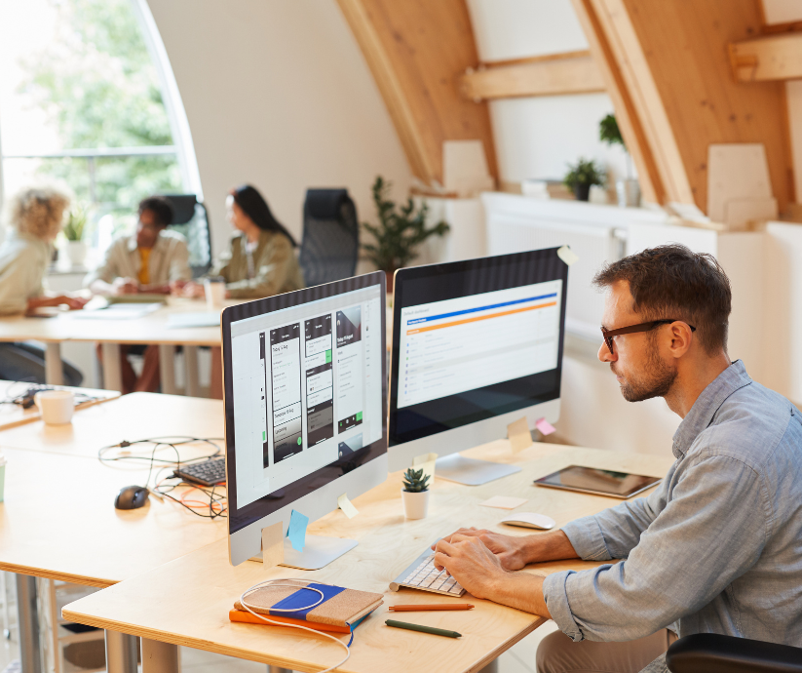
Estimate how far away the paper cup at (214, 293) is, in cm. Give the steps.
Edges: (214, 276), (214, 307)
Actual size across the view ≈ 14.8 cm
Size in pixels = 307 - 276 = 31 px
Focal length ≈ 860 px
Depth = focal length · actual size / size in pixels = 860 · 14.8 / 31 = 410.6 cm
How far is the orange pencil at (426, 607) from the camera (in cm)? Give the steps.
Edges: (388, 608), (474, 606)
Actual size across the view ≈ 14.3 cm
Size in pixels = √((474 - 388)² + (608 - 606)²) = 86 px
Depth = focal length · actual size / size in pixels = 860 · 14.3 / 86 = 143.0 cm
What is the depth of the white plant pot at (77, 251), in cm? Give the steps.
Edges: (76, 240), (76, 265)
Actual size across the view ≈ 16.5 cm
Size in pixels = 265 - 240 = 25 px
Depth = focal length · actual size / size in pixels = 860 · 16.5 / 25 = 567.6 cm
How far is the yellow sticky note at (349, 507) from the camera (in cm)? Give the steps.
Edges: (339, 496), (353, 517)
Actual size across the view ≈ 5.1 cm
Size in pixels = √((353 - 339)² + (517 - 496)²) = 25 px
Depth = focal length · actual size / size in pixels = 860 · 5.1 / 25 = 175.4 cm
